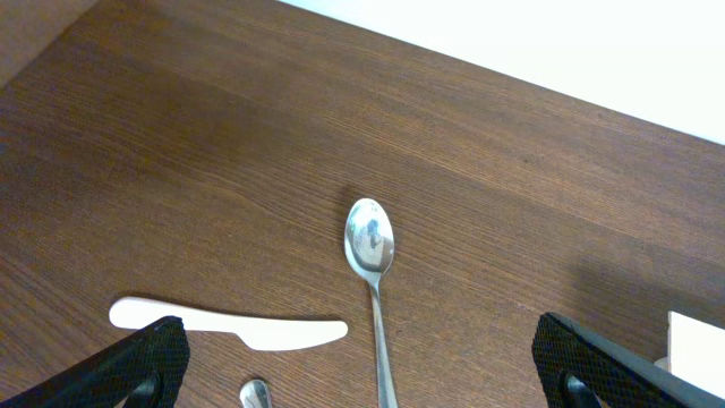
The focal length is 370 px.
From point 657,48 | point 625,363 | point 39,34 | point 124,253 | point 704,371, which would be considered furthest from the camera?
point 39,34

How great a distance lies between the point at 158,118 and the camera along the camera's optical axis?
1.180 ft

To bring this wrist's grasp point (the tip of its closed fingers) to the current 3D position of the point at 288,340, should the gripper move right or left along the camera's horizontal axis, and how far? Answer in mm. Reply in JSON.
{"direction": "left", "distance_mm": 56}

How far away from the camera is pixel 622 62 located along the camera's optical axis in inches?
14.05

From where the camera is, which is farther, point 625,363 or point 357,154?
point 357,154

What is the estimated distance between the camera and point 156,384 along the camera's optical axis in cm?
8.2

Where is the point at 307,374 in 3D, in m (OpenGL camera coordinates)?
(-0.041, -0.124, -0.267)

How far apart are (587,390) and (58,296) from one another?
35.1 centimetres

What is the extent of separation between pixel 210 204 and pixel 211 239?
0.03 meters

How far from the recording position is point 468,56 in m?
0.41

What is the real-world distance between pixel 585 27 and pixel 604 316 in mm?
263

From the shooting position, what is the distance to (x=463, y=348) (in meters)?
0.28

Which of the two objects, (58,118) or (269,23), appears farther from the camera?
(269,23)

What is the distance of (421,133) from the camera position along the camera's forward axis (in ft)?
1.21

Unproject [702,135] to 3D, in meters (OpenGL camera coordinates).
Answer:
(0.359, 0.074, -0.386)

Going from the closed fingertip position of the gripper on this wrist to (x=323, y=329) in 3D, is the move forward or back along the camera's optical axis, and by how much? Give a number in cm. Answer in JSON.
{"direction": "forward", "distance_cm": 18.6}

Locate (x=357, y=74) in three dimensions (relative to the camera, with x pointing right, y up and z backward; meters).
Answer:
(-0.007, 0.142, -0.398)

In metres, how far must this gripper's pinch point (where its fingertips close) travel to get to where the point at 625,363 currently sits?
0.06

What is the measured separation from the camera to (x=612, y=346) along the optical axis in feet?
0.24

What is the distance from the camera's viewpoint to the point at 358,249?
297 millimetres

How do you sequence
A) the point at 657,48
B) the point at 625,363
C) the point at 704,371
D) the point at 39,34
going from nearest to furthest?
1. the point at 625,363
2. the point at 704,371
3. the point at 657,48
4. the point at 39,34

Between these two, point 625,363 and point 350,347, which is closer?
point 625,363

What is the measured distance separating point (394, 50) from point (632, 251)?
0.31 metres

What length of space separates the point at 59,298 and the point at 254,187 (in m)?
0.17

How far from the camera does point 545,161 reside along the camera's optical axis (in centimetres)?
36.1

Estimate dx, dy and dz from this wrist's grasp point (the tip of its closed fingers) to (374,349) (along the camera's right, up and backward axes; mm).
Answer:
(9, -75, -182)

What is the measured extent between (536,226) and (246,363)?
0.877 ft
